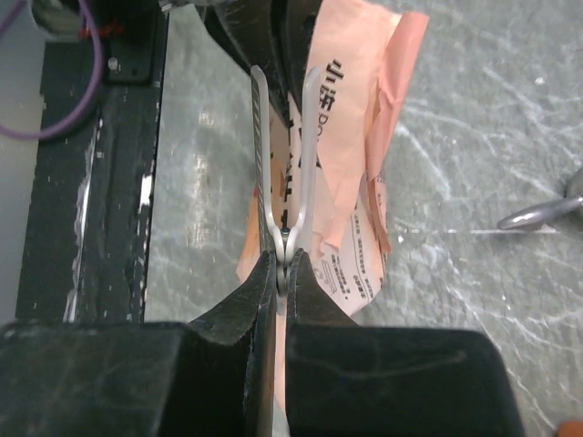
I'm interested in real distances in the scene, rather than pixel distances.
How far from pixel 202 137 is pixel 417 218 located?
0.796ft

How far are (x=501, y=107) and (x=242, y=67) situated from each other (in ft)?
1.085

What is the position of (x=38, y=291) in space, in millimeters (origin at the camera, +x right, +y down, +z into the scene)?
(-247, 72, 338)

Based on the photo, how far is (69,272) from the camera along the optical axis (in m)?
0.343

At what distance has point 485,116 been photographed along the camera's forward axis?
40.3 cm

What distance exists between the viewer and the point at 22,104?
1.223ft

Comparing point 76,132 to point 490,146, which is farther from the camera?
point 490,146

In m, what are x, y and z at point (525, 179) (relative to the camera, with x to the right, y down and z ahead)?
(0.250, -0.041, 0.391)

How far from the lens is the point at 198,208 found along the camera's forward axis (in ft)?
1.201

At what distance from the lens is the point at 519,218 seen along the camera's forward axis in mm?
335

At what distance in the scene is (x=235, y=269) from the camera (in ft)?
1.169

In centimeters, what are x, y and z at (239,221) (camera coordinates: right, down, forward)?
(-6.0, 0.5, 36.6)

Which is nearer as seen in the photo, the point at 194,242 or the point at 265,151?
the point at 265,151

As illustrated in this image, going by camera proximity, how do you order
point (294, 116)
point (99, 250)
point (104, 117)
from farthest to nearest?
point (104, 117) → point (99, 250) → point (294, 116)

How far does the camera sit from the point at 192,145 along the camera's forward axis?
37.8cm

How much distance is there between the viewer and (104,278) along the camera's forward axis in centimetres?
34.6

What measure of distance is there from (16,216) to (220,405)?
0.402 meters

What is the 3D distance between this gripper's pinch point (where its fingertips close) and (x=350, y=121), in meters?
0.138

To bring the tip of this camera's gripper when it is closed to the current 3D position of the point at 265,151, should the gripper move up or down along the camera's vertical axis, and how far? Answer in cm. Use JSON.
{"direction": "up", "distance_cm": 4.3}

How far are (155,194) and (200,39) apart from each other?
18.5 centimetres

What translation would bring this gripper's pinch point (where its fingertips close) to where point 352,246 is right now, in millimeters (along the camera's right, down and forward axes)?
(44, 3, 108)

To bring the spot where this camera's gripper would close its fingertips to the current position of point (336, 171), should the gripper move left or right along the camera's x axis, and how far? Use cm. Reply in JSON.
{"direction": "right", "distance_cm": 3.2}

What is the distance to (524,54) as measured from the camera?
16.60 inches

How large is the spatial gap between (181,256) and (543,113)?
0.432 m

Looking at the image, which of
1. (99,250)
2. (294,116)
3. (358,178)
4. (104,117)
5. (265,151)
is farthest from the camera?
(104,117)

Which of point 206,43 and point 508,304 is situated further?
point 206,43

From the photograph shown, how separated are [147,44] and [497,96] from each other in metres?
0.399
